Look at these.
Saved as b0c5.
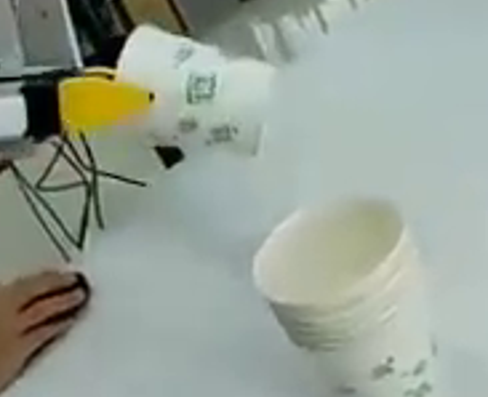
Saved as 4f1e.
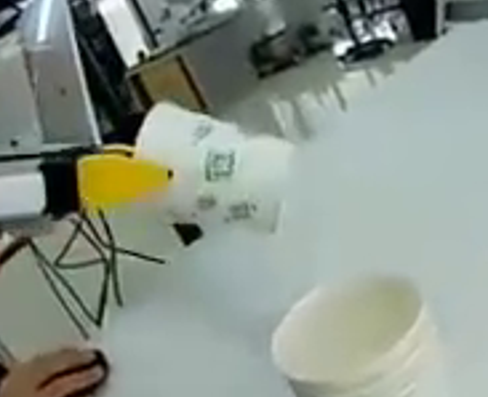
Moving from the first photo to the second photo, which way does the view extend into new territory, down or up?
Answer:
Up
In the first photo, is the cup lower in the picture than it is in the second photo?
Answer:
No
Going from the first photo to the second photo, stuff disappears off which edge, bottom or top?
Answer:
Bottom
